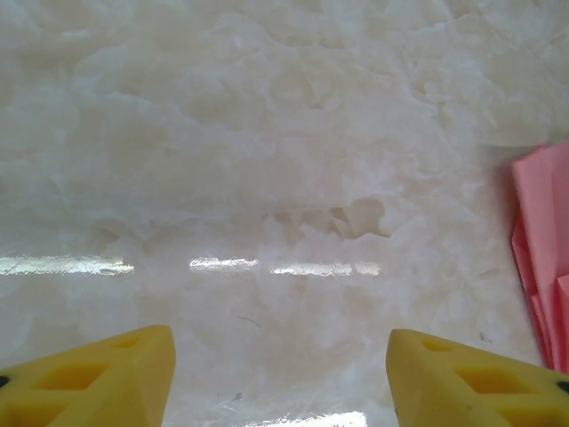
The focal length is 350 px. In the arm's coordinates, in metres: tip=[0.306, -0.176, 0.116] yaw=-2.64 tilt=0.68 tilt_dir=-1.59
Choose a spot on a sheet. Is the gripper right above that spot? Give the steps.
Sheet: pixel (543, 258)
Going straight down, the gripper lands at: (209, 301)
Gap right in the image ≈ 0.244 m
Gap up in the image ≈ 0.025 m
Image right, in the arm's axes = (cos(yaw), sin(yaw)) = (cos(-2.64), sin(-2.64)) = (-0.877, -0.481)
Image up, in the arm's axes = (-sin(yaw), cos(yaw)) = (0.481, -0.877)
Move = gap right · image right + gap up · image up = 0.244 · (-0.877, -0.481) + 0.025 · (0.481, -0.877) = (-0.202, -0.139) m
Target = tip + move = (0.306, -0.176) + (-0.202, -0.139) = (0.104, -0.315) m
Length of the move = √((-0.202)² + (-0.139)²) = 0.245 m
Lined up (within 0.02 m)? 0.245 ≥ 0.02, so no
